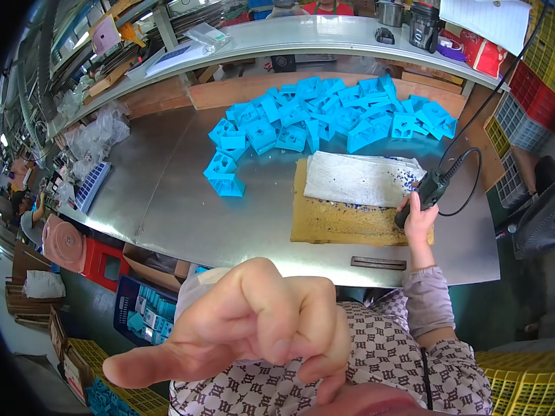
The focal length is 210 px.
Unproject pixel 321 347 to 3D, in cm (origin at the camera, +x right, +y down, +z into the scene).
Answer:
(1.6, 5.8, 7.3)

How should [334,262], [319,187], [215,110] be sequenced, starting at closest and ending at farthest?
[334,262], [319,187], [215,110]

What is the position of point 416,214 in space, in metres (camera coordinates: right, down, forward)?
(0.252, 0.014, 0.332)

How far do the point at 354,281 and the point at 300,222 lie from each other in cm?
19.6

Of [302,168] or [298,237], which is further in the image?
[302,168]

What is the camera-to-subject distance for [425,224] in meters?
0.34

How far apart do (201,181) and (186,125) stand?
0.39m

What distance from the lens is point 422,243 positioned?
1.130 feet

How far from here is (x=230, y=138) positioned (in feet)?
2.21

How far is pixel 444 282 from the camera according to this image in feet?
1.02

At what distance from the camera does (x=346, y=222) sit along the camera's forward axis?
515 mm

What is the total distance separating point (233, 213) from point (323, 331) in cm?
55.8

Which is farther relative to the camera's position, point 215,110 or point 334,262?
point 215,110

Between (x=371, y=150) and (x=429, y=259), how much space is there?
0.45 metres

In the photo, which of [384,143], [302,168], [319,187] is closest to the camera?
[319,187]

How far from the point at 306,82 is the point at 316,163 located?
32.9 cm

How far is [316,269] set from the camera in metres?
0.49

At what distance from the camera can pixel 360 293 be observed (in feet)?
3.64

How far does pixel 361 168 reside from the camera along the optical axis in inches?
21.73

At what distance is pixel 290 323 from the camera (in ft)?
0.21

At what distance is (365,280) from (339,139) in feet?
1.55

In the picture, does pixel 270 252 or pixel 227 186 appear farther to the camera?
pixel 227 186

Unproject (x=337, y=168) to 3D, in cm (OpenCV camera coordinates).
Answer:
(16.4, -11.0, 56.8)
